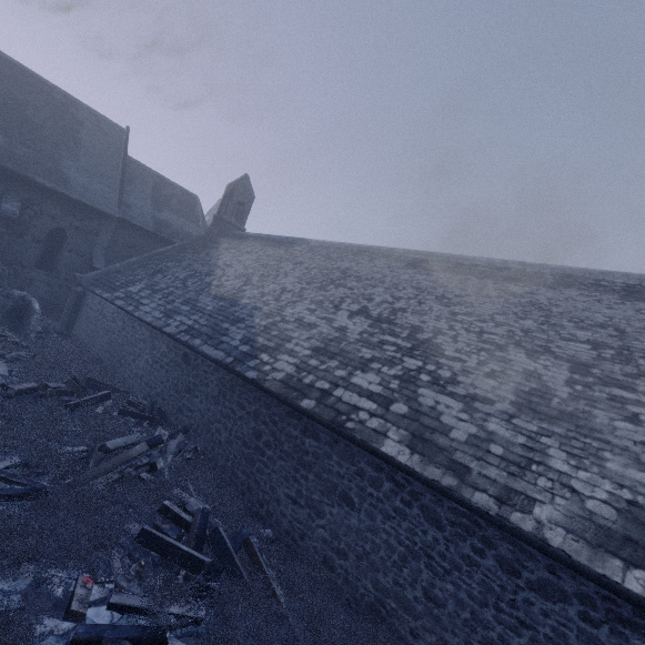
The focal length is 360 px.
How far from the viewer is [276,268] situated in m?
15.8

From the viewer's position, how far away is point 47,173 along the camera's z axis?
18.8m

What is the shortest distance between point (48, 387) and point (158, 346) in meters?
3.35

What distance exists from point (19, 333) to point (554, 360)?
19042mm

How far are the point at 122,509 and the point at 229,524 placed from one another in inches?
78.5

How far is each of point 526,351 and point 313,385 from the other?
4.99 m

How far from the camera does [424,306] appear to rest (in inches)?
423

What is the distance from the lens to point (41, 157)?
18.9m

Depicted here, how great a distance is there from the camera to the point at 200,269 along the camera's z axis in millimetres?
17557

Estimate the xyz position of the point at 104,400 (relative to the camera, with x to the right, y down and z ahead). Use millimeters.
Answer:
(-6729, 2407, 11035)

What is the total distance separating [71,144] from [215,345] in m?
18.7

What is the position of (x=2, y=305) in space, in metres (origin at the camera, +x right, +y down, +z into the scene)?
(-13.40, -0.70, 14.93)

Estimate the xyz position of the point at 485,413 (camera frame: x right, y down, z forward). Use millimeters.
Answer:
(3088, 1720, 6717)

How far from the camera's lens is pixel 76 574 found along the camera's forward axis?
512cm

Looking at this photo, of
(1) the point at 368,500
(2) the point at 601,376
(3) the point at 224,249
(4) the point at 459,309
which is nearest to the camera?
(1) the point at 368,500

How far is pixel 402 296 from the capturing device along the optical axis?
11542 mm

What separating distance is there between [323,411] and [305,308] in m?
4.95

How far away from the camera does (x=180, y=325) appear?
12.4 metres

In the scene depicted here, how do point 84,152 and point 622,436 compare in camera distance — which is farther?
point 84,152

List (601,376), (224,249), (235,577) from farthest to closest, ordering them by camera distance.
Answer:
(224,249)
(601,376)
(235,577)

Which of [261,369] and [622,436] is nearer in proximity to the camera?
[622,436]

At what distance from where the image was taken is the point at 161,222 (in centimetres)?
2411

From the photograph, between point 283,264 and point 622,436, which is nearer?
point 622,436
